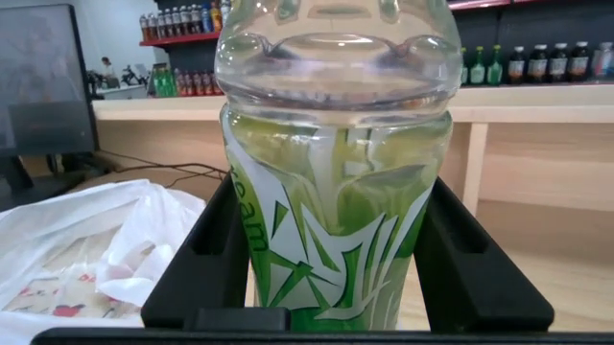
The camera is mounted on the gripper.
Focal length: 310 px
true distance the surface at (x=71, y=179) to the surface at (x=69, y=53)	30 centimetres.
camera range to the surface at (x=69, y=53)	60 centimetres.
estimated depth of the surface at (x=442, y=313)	8 centimetres.
